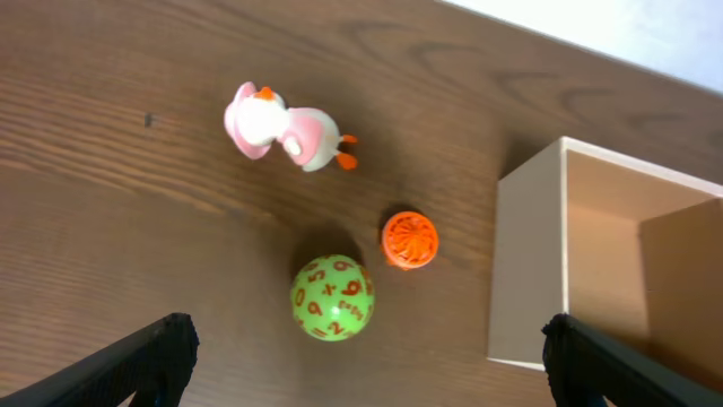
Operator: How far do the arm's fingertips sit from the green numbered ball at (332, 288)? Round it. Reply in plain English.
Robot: 7 inches away.
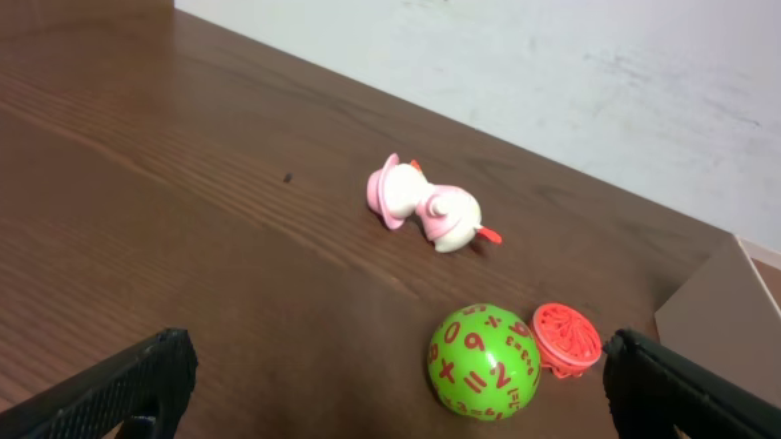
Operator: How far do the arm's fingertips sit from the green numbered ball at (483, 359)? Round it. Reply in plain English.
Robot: 6 inches away.
